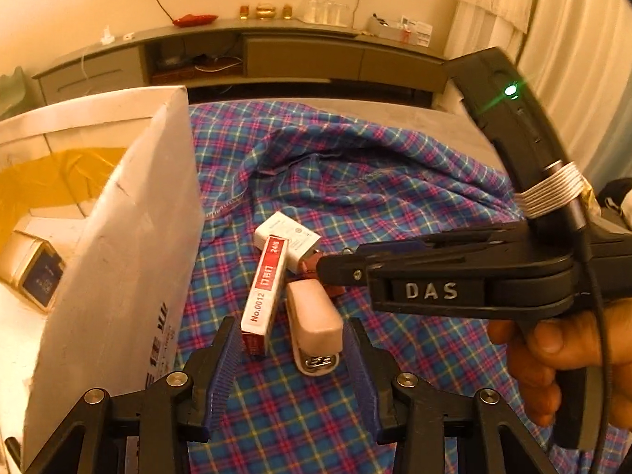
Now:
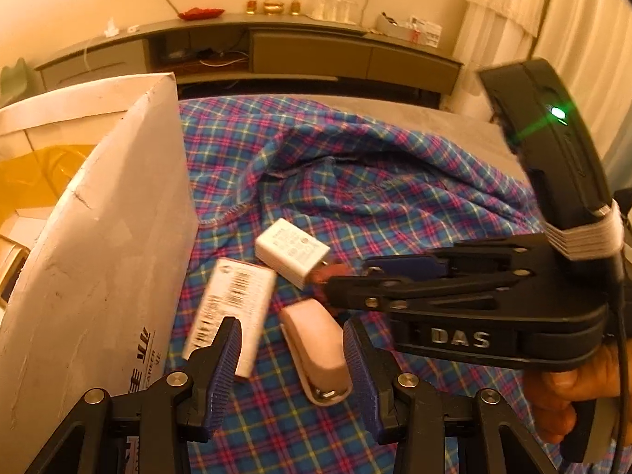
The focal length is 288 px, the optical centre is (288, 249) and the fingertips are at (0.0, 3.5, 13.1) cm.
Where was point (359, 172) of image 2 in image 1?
[342, 167]
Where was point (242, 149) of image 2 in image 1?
[235, 150]
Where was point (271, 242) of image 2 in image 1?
[268, 232]
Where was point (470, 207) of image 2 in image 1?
[447, 195]
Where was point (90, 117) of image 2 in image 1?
[110, 123]
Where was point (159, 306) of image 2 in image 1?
[175, 287]
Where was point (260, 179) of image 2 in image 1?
[251, 175]
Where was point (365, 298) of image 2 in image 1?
[352, 271]
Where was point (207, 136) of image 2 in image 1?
[204, 139]
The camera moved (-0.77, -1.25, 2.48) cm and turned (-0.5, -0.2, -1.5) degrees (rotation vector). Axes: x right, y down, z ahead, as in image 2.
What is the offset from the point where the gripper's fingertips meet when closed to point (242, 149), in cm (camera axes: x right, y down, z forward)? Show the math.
Match in image 1: (235, 150)
Lens distortion: small
Corrected for the turn = (235, 150) rotated by (0.5, 0.2, 1.5) degrees = (239, 146)
Disparity in x = 239 - 242 = -3 px, too small to triangulate
Depth ≈ 24.5 cm
Right of the camera ≈ -4.1 cm
Down from the camera ≈ -9.0 cm
From the fingertips = (right, down, depth) - fingertips = (-4.1, -9.0, 24.5) - (0.0, 3.5, 13.1) = (-4.1, -12.5, 11.4) cm
Would closing now pinch that exact spot? no
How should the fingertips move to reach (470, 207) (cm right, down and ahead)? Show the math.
Match in image 1: (447, 195)
Lens distortion: too large to triangulate
Depth ≈ 22.5 cm
Right of the camera ≈ 16.8 cm
Down from the camera ≈ -3.8 cm
From the fingertips = (right, down, depth) - fingertips = (16.8, -3.8, 22.5) - (0.0, 3.5, 13.1) = (16.8, -7.3, 9.4) cm
Would closing now pinch that exact spot? no
